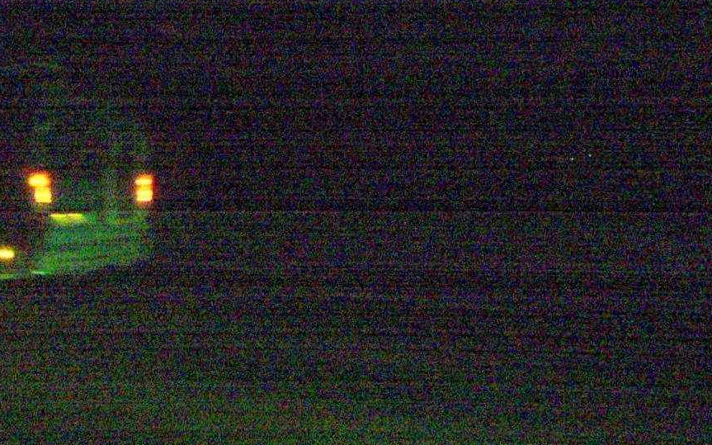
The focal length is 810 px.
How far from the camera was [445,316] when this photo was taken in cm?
885

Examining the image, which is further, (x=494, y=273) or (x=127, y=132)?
(x=494, y=273)

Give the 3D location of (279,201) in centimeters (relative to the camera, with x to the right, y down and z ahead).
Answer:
(-184, -46, 1916)

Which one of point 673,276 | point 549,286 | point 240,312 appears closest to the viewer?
point 240,312

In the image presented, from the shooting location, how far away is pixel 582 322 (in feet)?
28.7

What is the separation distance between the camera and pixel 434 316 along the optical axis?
9.00m

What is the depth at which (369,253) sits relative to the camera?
14600 mm

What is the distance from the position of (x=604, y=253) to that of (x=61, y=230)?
27.9ft

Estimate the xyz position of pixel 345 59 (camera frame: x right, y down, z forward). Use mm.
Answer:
(-297, -4176, 21640)

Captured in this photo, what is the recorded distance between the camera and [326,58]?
2160 centimetres

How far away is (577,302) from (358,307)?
269 centimetres

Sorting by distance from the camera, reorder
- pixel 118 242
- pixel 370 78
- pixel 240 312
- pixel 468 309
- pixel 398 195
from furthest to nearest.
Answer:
pixel 370 78 → pixel 398 195 → pixel 468 309 → pixel 240 312 → pixel 118 242

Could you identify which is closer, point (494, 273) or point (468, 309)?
point (468, 309)

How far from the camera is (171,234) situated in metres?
8.86

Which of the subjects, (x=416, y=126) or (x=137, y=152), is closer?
(x=137, y=152)

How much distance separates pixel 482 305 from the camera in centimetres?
969

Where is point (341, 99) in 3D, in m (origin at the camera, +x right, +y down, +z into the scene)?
(-0.38, -3.04, 20.87)

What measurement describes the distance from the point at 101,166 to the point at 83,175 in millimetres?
292

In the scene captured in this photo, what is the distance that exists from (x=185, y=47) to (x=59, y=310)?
14064 mm

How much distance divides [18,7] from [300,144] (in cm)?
1242

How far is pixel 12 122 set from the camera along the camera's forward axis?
28.1ft

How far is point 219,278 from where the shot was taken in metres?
11.7

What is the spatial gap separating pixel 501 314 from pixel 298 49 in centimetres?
1635
